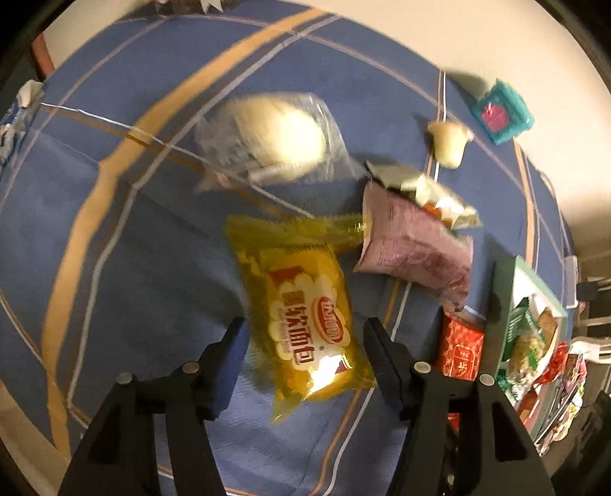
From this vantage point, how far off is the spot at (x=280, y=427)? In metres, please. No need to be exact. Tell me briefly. The depth of the spot at (x=280, y=427) is 0.12 m.
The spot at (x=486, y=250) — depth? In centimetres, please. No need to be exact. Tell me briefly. The spot at (x=486, y=250) appears at a camera distance of 19 cm.
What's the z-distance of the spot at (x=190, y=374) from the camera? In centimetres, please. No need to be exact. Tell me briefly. Looking through the camera, the spot at (x=190, y=374) is about 7 cm away.
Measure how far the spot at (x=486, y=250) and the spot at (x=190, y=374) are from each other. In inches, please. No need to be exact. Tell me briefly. The estimated distance from the spot at (x=190, y=374) to the spot at (x=486, y=250) is 10 in.
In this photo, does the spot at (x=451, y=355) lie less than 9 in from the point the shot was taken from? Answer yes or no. yes
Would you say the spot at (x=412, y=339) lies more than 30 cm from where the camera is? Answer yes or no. no
